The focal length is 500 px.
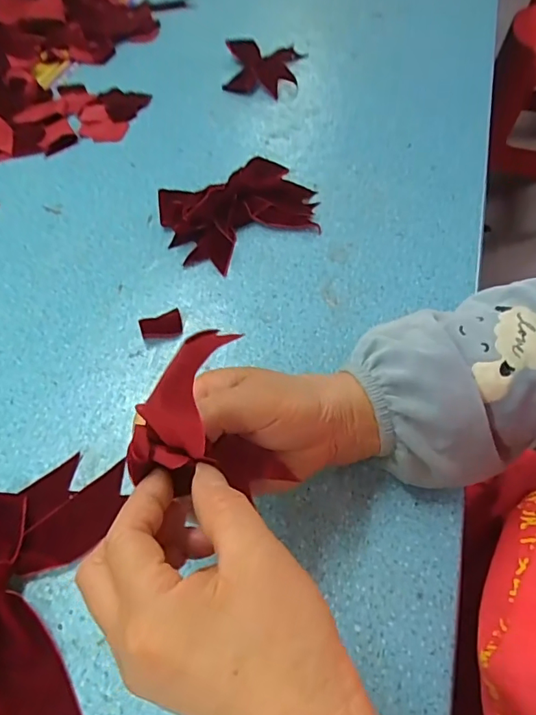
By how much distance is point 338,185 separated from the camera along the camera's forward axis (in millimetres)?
519

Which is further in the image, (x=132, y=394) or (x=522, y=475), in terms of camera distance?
(x=522, y=475)

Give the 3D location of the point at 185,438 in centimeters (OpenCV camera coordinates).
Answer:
(-3.7, 3.6, 22.4)

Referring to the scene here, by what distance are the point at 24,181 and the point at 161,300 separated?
237 millimetres

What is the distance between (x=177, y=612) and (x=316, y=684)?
0.174 feet

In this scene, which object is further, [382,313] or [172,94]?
[172,94]

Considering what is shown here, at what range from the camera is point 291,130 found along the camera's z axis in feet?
1.889

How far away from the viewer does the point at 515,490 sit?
16.24 inches

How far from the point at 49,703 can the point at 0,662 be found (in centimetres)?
3.4

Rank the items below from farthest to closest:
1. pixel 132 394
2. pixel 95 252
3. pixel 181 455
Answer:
pixel 95 252
pixel 132 394
pixel 181 455

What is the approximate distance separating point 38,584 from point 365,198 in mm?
429

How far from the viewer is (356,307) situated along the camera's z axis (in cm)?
42.2

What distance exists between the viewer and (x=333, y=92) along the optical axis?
639 mm

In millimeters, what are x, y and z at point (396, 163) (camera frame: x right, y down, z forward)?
(136, -205, 527)

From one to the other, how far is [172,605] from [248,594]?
27mm

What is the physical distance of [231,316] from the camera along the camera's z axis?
0.418 metres

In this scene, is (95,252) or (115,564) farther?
(95,252)

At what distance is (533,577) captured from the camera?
25.7 cm

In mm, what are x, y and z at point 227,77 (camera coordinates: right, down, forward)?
(-52, -362, 645)

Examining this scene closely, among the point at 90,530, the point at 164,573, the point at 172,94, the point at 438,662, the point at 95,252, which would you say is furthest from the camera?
the point at 172,94

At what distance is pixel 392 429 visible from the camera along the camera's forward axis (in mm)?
301

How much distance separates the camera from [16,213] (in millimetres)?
502

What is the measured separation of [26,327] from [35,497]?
152mm
